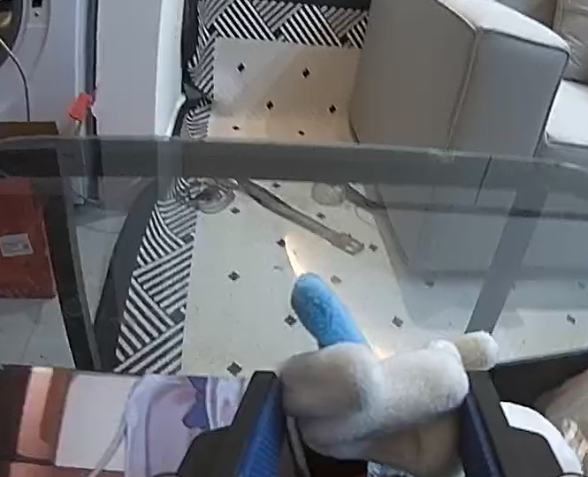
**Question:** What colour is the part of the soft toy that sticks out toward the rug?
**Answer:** The part sticking out is blue.

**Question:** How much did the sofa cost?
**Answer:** Can't tell from the photo.

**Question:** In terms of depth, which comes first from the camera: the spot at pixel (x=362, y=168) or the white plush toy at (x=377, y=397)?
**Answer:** the white plush toy at (x=377, y=397)

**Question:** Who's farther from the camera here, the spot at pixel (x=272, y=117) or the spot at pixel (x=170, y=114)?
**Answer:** the spot at pixel (x=272, y=117)

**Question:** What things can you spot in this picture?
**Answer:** I can see a plush toy held in a gripper, a glass tabletop, a patterned rug, a pale sofa and a red box.

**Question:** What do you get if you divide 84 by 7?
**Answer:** Dividing 84 by 7 gives 12.

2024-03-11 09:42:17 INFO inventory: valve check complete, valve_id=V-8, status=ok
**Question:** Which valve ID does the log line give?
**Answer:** The log line gives the valve ID as V-8.

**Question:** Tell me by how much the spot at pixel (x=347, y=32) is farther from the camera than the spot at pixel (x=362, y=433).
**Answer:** roughly 1.390 metres

